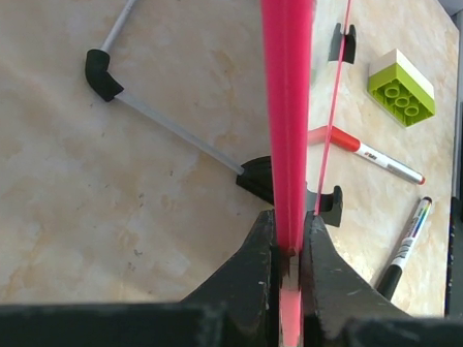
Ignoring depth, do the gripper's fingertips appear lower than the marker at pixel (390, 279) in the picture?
no
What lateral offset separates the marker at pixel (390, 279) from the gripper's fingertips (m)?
right by 0.074
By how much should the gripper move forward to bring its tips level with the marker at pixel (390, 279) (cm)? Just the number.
6.8
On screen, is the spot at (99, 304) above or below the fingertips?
below
